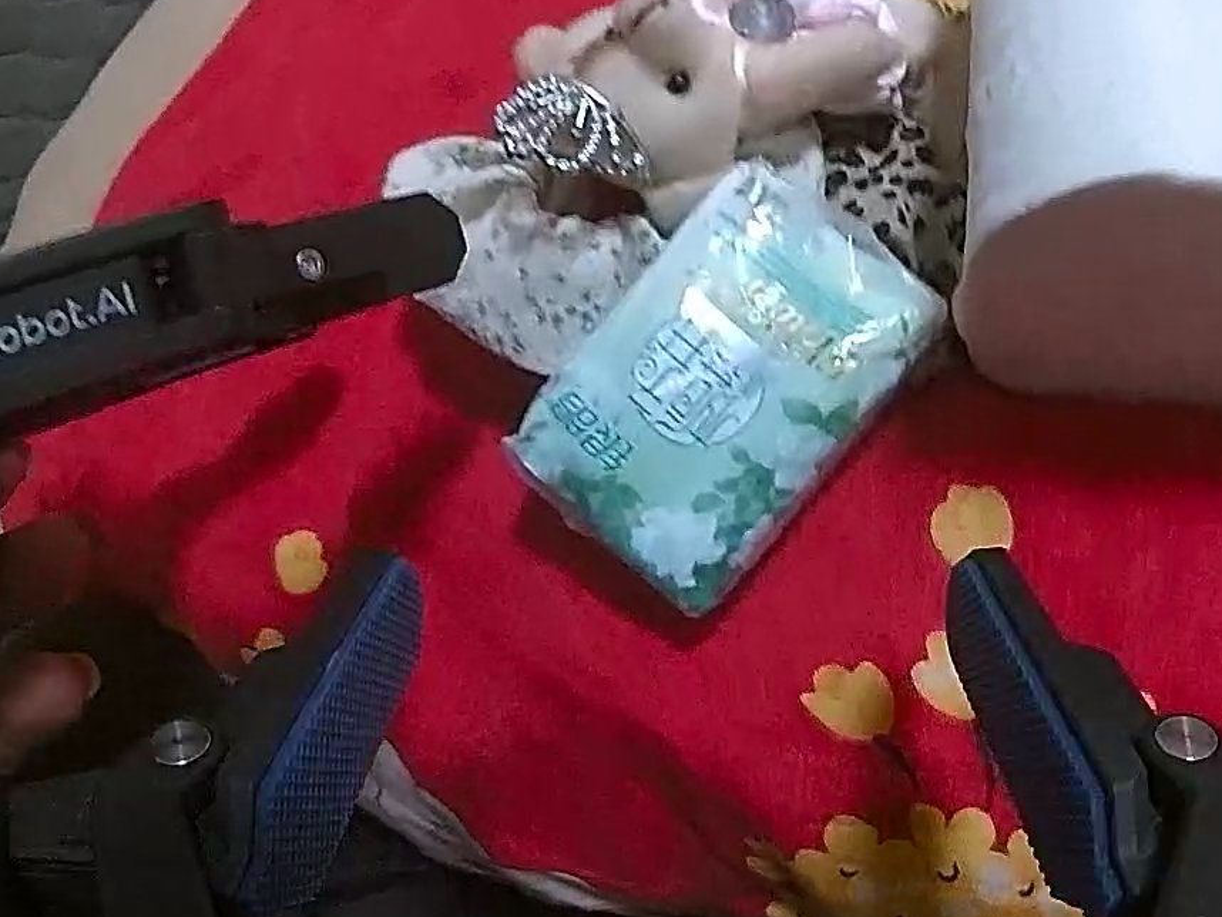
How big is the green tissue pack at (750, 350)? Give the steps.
True size ≈ 7.6 cm
Opposite edges: (597, 537), (849, 232)
Size in pixels = √((849 − 597)² + (537 − 232)²) = 396 px
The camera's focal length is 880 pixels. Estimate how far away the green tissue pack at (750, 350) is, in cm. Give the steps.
Depth = focal length × true size / size in pixels = 880 × 7.6 / 396 = 16.9 cm
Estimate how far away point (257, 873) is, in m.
0.060
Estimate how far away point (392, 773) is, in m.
0.194
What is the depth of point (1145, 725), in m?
0.075
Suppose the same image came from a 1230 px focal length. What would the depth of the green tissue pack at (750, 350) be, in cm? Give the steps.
Depth = focal length × true size / size in pixels = 1230 × 7.6 / 396 = 23.6 cm
